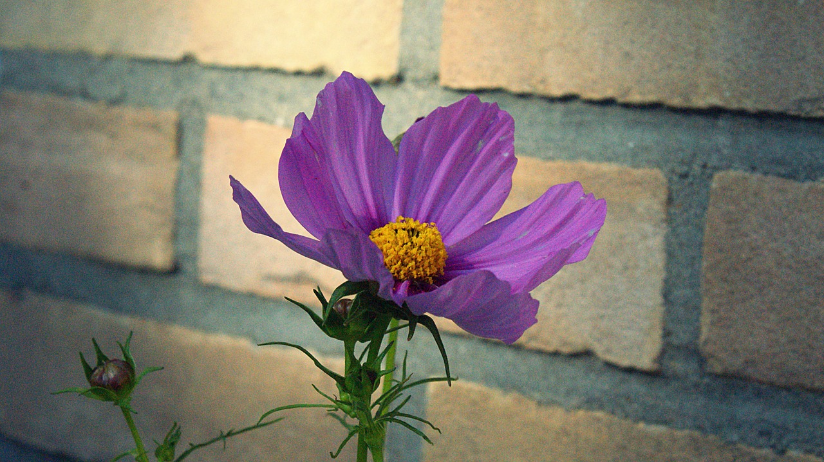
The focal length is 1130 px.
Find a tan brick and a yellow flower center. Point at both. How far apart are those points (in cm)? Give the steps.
Tan brick: pixel (609, 271), depth ≈ 30.4 cm
Yellow flower center: pixel (411, 249), depth ≈ 23.1 cm
Gap in the image plane ≈ 5.4 cm
Depth gap = 30.4 − 23.1 = 7.3 cm
Total distance = √(gap in the image plane² + depth gap²) = √(5.4² + 7.3²) = 9.1 cm
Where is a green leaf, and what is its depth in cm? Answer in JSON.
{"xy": [438, 341], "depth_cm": 21.9}
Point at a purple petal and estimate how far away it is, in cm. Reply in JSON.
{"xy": [340, 161], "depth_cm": 23.9}
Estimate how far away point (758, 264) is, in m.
0.286
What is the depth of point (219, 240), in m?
0.358
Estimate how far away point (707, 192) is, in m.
0.293
